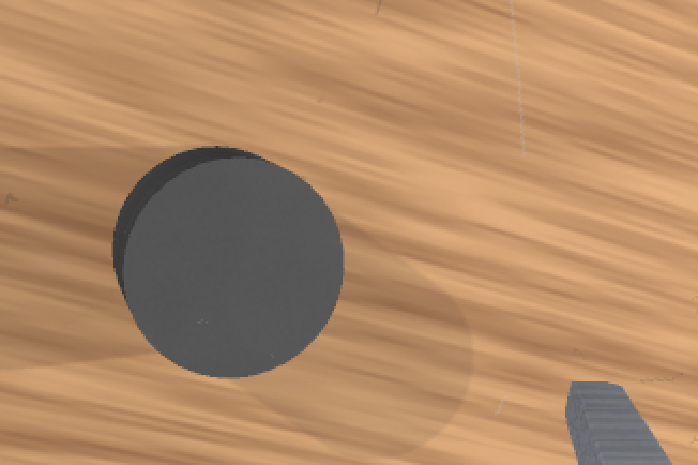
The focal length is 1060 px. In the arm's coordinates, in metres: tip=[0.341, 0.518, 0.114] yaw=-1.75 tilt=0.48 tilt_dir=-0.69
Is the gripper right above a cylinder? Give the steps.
Cylinder: pixel (228, 262)
Going straight down, the gripper lands at: (168, 320)
Gap right in the image ≈ 0.010 m
Gap up in the image ≈ 0.010 m
Image right, in the arm's axes = (cos(yaw), sin(yaw)) = (cos(-1.75), sin(-1.75)) = (-0.178, -0.984)
Image up, in the arm's axes = (-sin(yaw), cos(yaw)) = (0.984, -0.178)
Move = gap right × image right + gap up × image up = 0.010 × (-0.178, -0.984) + 0.010 × (0.984, -0.178) = (0.008, -0.012) m
New position = tip + move = (0.341, 0.518) + (0.008, -0.012) = (0.349, 0.506) m
Length of the move = √(0.008² + (-0.012)²) = 0.014 m
Lined up (within 0.02 m)? 0.014 < 0.02, so yes
